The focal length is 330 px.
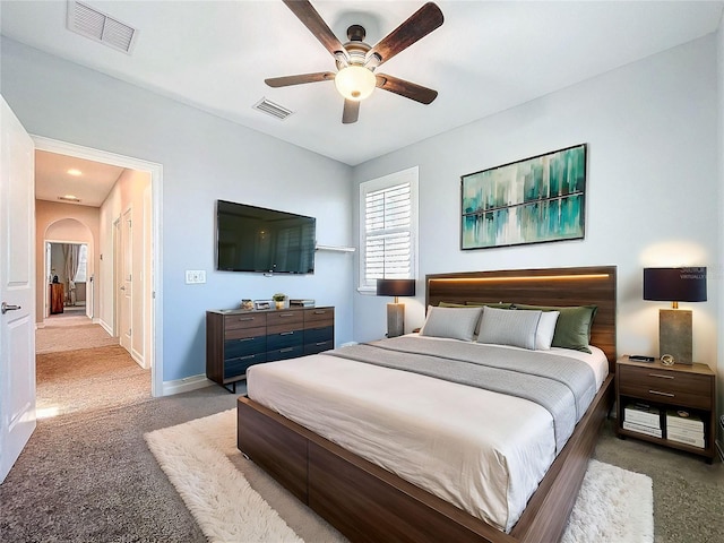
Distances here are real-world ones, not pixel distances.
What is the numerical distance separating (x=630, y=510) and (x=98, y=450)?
10.2ft

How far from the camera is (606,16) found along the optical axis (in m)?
2.25

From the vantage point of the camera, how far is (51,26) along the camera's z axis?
236cm

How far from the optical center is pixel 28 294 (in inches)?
95.1

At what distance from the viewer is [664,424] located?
7.45 ft

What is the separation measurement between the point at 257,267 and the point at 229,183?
3.30 feet

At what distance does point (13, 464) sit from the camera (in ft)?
6.61

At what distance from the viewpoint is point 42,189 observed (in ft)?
20.6

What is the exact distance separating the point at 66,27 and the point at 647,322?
4897 millimetres

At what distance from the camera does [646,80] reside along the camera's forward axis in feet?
8.82

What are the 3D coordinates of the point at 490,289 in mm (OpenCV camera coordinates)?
(1369, 187, 3547)

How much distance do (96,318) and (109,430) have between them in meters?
7.36

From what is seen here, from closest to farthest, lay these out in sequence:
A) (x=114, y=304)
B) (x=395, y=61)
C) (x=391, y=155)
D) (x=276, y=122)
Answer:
(x=395, y=61)
(x=276, y=122)
(x=391, y=155)
(x=114, y=304)

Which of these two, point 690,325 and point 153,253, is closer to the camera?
point 690,325

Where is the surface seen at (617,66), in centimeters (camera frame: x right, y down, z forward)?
(214, -173, 279)

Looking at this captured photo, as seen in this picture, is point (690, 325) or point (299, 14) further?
point (690, 325)

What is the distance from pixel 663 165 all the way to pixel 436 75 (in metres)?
1.95

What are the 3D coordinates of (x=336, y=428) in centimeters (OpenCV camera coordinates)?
(-12, 73, 155)

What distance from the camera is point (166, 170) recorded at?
10.8 feet

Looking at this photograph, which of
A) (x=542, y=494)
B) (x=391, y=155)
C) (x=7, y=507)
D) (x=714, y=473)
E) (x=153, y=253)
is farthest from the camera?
(x=391, y=155)

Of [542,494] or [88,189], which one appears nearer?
[542,494]

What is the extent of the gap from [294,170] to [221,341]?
7.90 feet

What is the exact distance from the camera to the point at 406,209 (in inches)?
175
